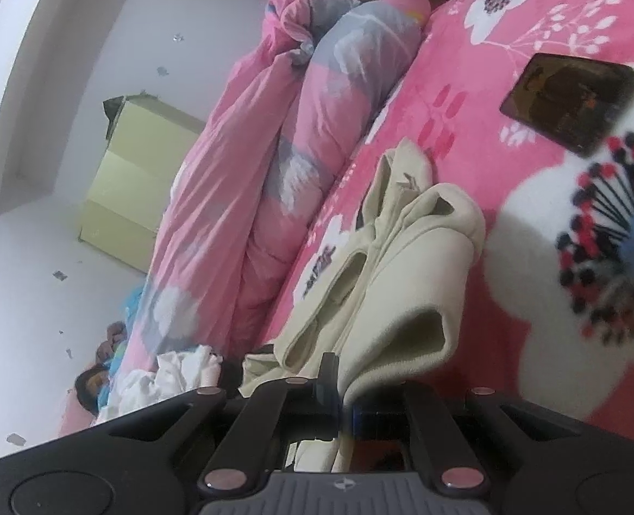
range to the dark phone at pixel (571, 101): 229 mm
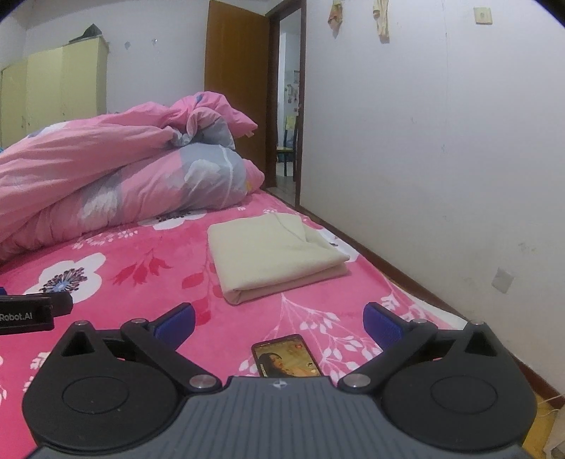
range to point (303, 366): 309 mm
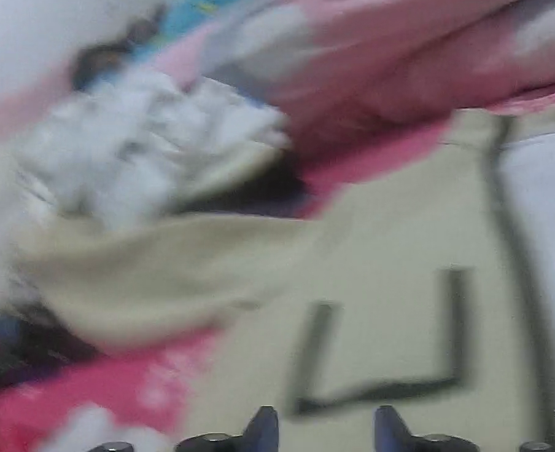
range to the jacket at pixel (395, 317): 261 mm
